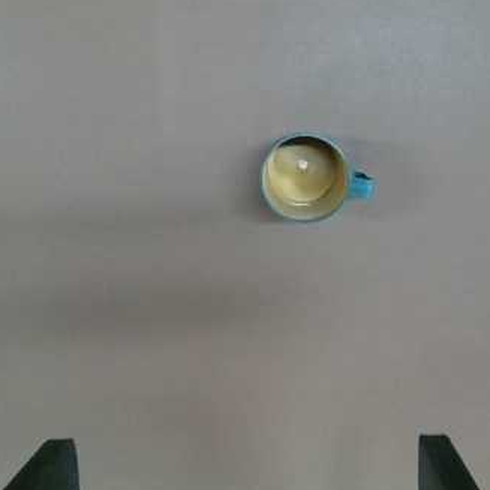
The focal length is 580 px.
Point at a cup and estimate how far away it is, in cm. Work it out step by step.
Position in the image: (307, 177)
Endpoints: (273, 146), (337, 209)
Size in the image = sqrt((337 - 273)**2 + (209 - 146)**2) = 90 px
True size ~ 9.7 cm
Distance = focal length * true size / size in the image = 580 * 9.7 / 90 = 62.5 cm
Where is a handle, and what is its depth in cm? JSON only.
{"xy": [361, 185], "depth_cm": 59.5}
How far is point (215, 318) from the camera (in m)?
0.657
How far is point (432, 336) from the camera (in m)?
0.656
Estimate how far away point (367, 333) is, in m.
0.657
